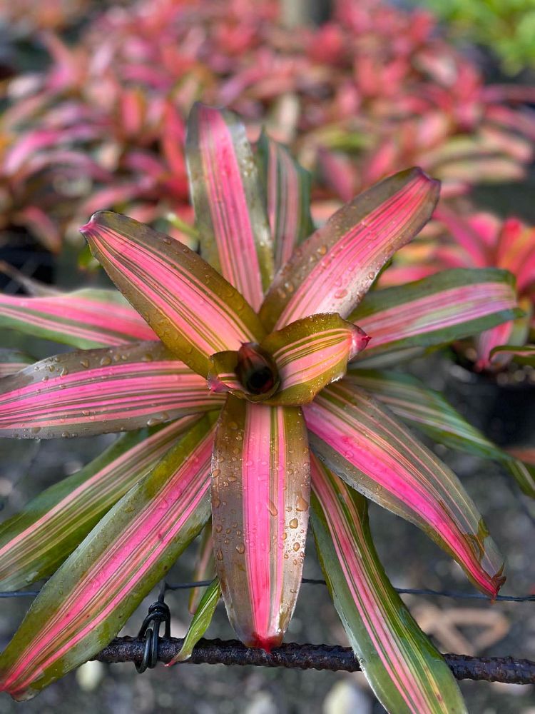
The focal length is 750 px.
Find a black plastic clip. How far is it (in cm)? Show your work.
Location: (153, 634)
Edge pixels: (141, 673), (162, 598)
Size in the image = √((162 − 141)² + (673 − 598)²) = 78 px
Physical size ≈ 4.0 cm
Depth = focal length × physical size ÷ size in the image = 750 × 4.0 ÷ 78 = 38.5 cm
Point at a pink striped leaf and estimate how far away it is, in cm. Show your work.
Location: (259, 515)
Edge pixels: (259, 405), (259, 645)
Size in the image = 645 − 405 = 240 px
Physical size ≈ 11.5 cm
Depth = focal length × physical size ÷ size in the image = 750 × 11.5 ÷ 240 = 35.9 cm
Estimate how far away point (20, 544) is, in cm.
39.1
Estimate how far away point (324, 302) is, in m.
0.409
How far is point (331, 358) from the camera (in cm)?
36.1
